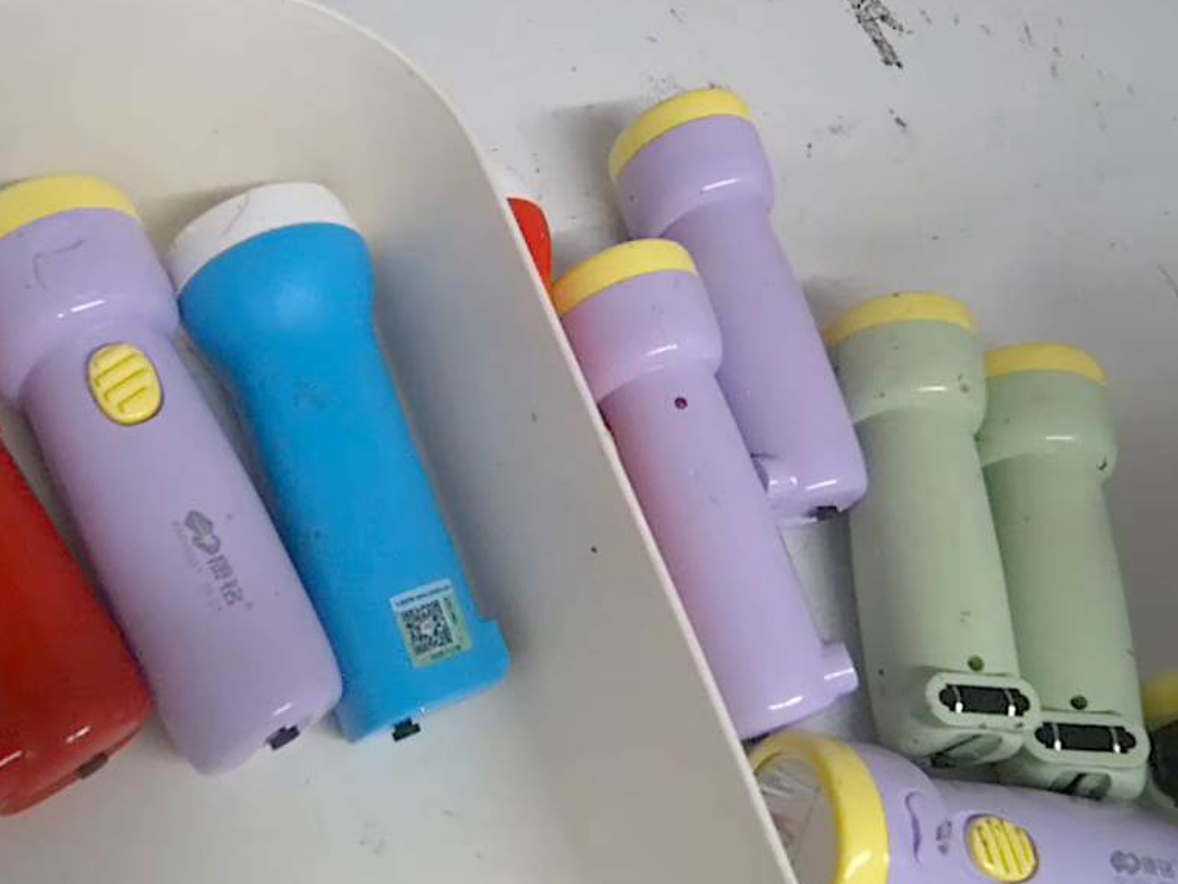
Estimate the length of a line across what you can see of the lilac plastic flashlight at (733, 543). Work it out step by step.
Actual span ≈ 11.9 cm
Opposite edges: (608, 249), (808, 718)
Span in the image = √((808 - 608)² + (718 - 249)²) = 510 px
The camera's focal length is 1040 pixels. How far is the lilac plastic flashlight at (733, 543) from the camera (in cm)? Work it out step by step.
Depth = focal length · actual span / span in the image = 1040 · 11.9 / 510 = 24.3 cm
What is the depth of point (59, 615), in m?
0.20
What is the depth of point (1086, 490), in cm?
29.6
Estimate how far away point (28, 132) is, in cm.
23.0
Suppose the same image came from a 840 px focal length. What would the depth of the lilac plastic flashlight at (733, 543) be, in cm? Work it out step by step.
Depth = focal length · actual span / span in the image = 840 · 11.9 / 510 = 19.6 cm
